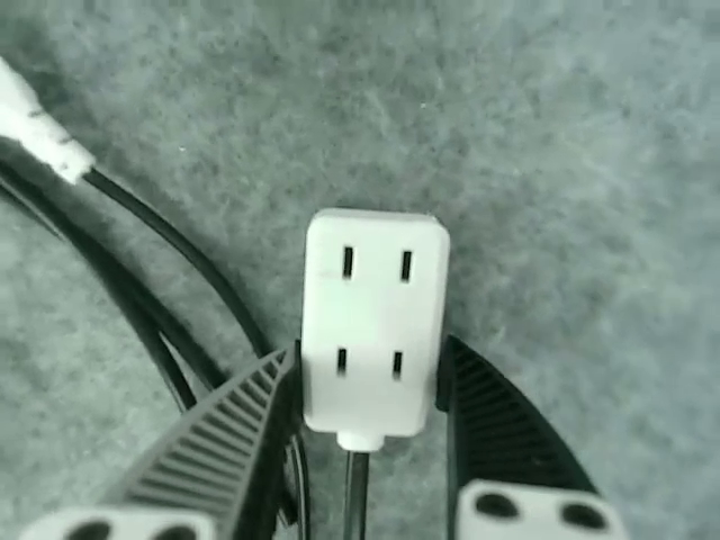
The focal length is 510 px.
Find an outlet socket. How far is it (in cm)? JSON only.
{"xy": [374, 327], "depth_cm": 10.7}
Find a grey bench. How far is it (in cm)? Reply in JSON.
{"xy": [564, 135], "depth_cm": 11.5}
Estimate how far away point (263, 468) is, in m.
0.088
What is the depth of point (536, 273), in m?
0.122
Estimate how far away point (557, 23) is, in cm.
11.1
